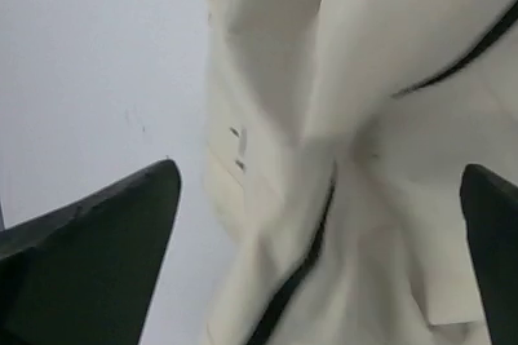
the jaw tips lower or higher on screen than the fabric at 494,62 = Lower.
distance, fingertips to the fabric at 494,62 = 16 cm.
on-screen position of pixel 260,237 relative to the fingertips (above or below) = Below.
